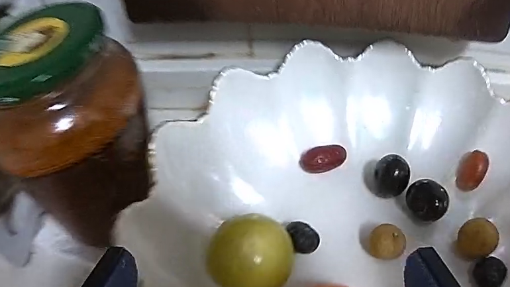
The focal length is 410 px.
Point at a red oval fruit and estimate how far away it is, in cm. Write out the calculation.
Location: (323, 159)
Endpoints: (300, 166), (345, 151)
Span in the image = sqrt((345 - 300)**2 + (166 - 151)**2) = 47 px
Physical span ~ 3.4 cm
Distance = focal length * physical span / span in the image = 410 * 3.4 / 47 = 29.7 cm
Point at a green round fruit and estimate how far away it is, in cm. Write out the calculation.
Location: (250, 254)
Endpoints: (205, 252), (294, 258)
Span in the image = sqrt((294 - 205)**2 + (258 - 252)**2) = 89 px
Physical span ~ 4.9 cm
Distance = focal length * physical span / span in the image = 410 * 4.9 / 89 = 22.6 cm
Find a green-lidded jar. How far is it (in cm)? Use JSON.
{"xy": [57, 105], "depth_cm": 17.9}
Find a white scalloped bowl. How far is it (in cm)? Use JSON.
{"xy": [342, 105], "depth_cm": 29.5}
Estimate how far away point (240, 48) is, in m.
0.321
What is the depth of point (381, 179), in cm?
26.1
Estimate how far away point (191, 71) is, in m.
0.324
